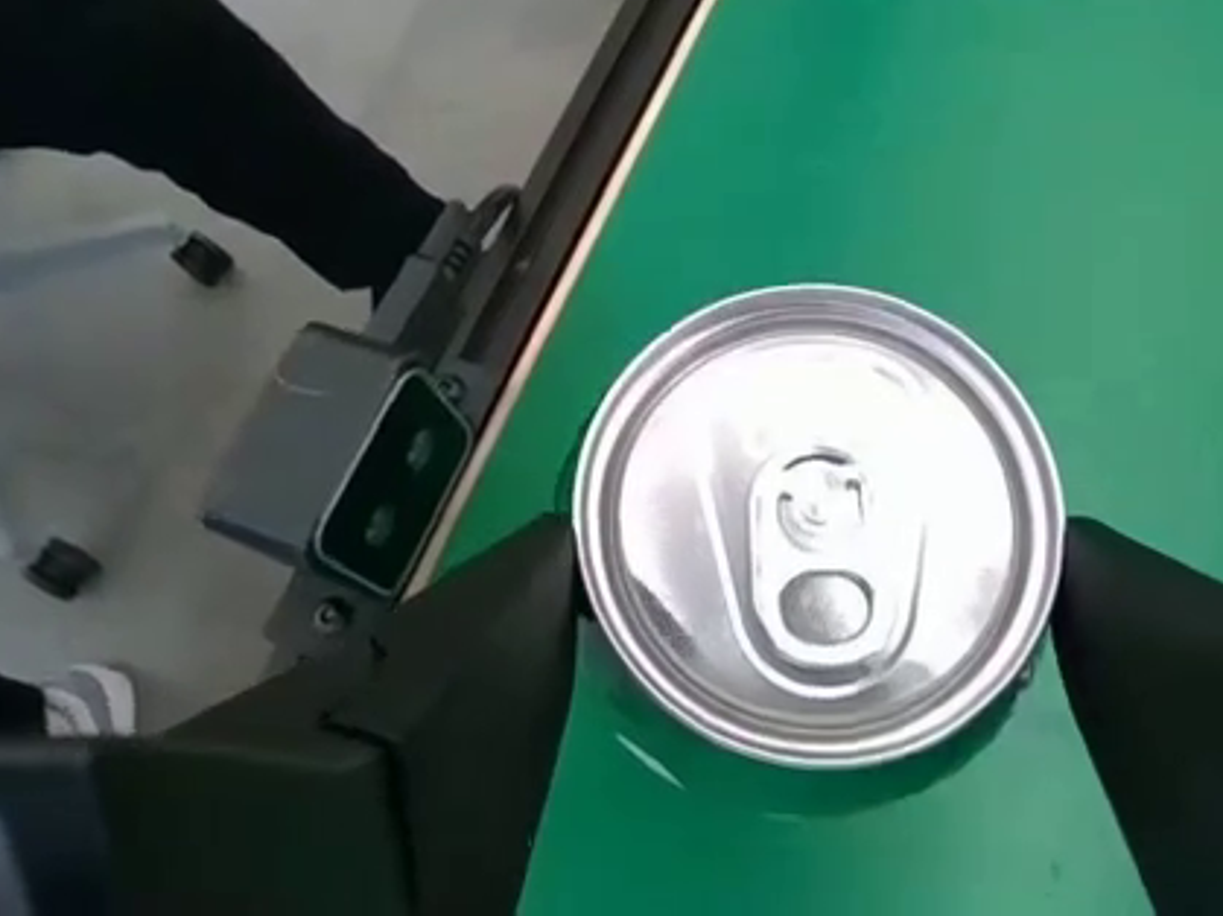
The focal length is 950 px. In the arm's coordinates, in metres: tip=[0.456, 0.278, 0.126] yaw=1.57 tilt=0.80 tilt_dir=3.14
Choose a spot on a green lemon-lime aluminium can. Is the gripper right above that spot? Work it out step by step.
Green lemon-lime aluminium can: at (818, 514)
Where the gripper would land: (823, 556)
Gap right in the picture ~ -0.001 m
Gap up in the picture ~ 0.003 m
Picture right, in the arm's axes = (cos(yaw), sin(yaw)) = (cos(1.57), sin(1.57)) = (0.001, 1.000)
Picture up, in the arm's axes = (-sin(yaw), cos(yaw)) = (-1.000, 0.001)
Move = gap right * picture right + gap up * picture up = -0.001 * (0.001, 1.000) + 0.003 * (-1.000, 0.001) = (-0.003, -0.001) m
Goal = tip + move = (0.456, 0.278) + (-0.003, -0.001) = (0.453, 0.277) m
Length of the move = sqrt((-0.003)**2 + (-0.001)**2) = 0.003 m
Lined up (within 0.02 m)? 0.003 < 0.02, so yes
